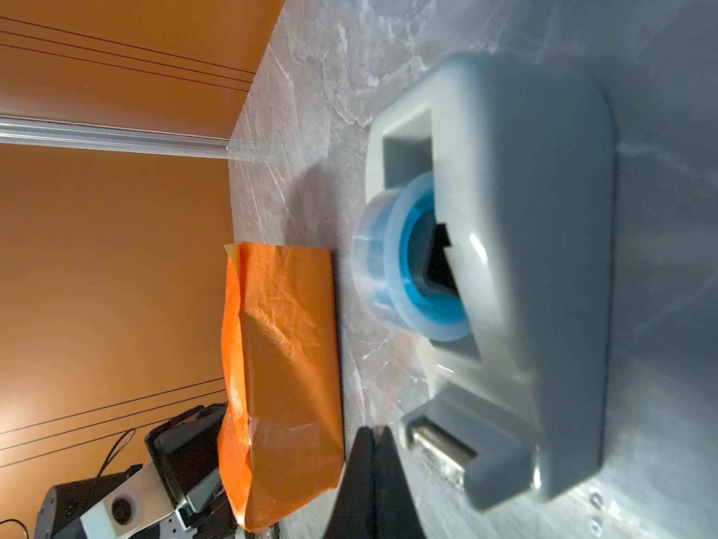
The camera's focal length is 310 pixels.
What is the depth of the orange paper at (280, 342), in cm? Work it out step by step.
Real size ≈ 19.6 cm
Opposite edges: (280, 246), (280, 519)
Apparent size = 519 - 246 = 273 px
Distance from the camera = focal length × real size / apparent size = 310 × 19.6 / 273 = 22.3 cm
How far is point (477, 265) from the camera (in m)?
0.07
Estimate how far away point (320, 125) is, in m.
0.27
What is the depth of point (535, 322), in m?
0.07
